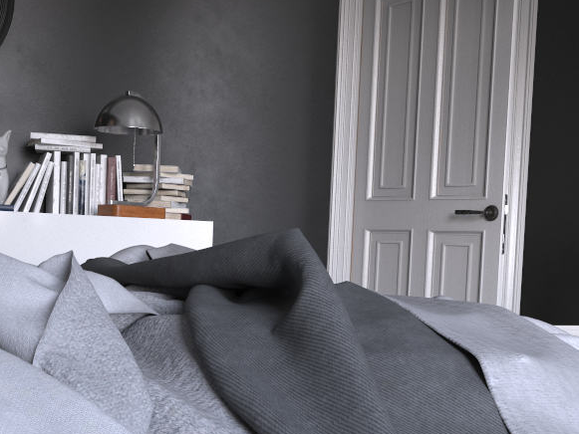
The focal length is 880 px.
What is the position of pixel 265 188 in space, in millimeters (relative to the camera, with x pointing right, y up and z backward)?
(-137, 159, -5031)

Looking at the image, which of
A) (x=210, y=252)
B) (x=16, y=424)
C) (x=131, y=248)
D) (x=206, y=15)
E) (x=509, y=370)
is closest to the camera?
(x=16, y=424)

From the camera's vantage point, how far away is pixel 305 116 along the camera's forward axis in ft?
16.8

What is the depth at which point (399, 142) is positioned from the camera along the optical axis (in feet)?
16.5

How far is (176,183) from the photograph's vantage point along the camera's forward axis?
4.40 metres

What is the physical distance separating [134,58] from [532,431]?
409 centimetres

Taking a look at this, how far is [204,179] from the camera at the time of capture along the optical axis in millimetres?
4883

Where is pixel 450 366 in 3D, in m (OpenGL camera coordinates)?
(0.19, -0.17, -1.02)

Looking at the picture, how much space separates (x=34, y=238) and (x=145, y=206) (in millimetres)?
542

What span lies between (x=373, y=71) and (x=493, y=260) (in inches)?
55.0

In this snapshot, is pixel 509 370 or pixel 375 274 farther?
pixel 375 274

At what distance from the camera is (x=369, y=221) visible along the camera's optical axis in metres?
5.14

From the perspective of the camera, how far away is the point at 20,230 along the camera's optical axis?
3.85m

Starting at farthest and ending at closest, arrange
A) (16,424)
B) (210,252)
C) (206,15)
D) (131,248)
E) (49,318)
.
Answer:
(206,15)
(131,248)
(210,252)
(49,318)
(16,424)

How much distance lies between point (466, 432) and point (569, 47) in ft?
17.7

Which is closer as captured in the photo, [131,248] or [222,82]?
[131,248]

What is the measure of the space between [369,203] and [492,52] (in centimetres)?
111

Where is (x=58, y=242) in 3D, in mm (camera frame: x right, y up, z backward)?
(-1031, -113, -3912)

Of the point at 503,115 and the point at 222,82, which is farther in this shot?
the point at 222,82

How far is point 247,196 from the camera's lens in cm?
499

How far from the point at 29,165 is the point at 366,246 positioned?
199 cm

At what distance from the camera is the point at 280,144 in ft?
16.6

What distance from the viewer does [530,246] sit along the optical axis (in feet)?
19.0
